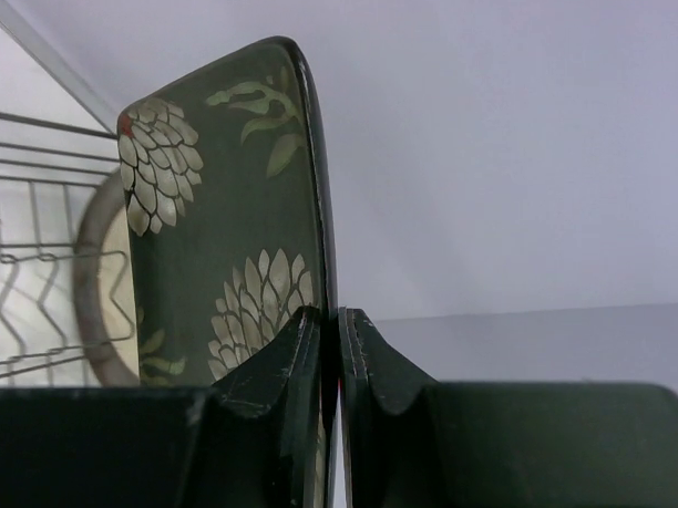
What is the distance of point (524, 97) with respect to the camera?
0.37m

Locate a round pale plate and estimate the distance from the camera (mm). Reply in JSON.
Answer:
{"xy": [104, 311], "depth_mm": 392}

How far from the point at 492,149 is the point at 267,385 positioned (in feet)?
1.31

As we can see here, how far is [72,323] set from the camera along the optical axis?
1.375ft

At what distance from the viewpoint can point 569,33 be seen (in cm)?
32.7

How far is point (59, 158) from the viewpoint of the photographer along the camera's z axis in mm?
432

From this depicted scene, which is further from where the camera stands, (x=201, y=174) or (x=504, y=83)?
(x=504, y=83)

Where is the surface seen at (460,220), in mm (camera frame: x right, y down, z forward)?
(140, -38, 506)

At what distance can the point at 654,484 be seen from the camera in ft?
0.10

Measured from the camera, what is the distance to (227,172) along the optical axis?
0.17 meters

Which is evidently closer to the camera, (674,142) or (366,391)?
(366,391)

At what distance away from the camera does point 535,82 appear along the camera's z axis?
362mm

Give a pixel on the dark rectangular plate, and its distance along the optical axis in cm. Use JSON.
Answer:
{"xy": [235, 211], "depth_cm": 17.5}

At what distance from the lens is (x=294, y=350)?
9.9 cm

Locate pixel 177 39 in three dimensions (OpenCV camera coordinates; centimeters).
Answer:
(-15.5, -20.7, 41.4)

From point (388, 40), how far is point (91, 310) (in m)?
0.36

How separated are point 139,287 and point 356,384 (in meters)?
0.20

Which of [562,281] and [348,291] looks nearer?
[562,281]

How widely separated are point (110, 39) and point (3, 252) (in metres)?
0.23
